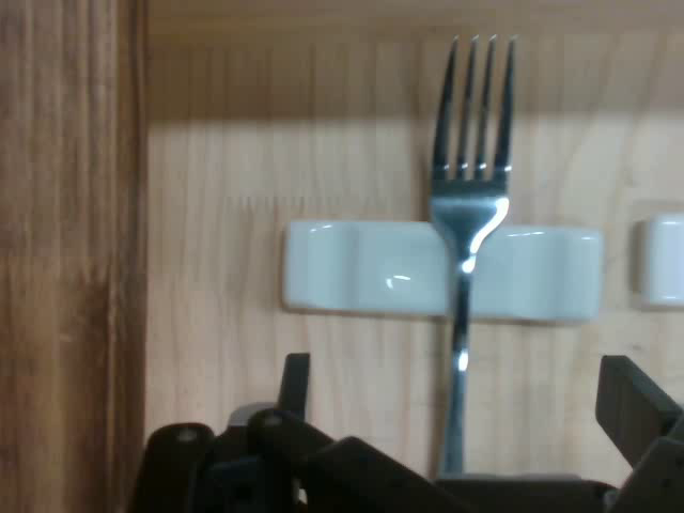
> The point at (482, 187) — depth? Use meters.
approximately 0.247 m
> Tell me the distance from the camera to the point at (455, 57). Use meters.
approximately 0.254 m
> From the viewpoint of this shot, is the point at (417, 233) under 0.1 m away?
nope
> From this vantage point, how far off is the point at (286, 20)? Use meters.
approximately 0.261 m
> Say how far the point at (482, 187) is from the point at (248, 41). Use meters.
approximately 0.113 m
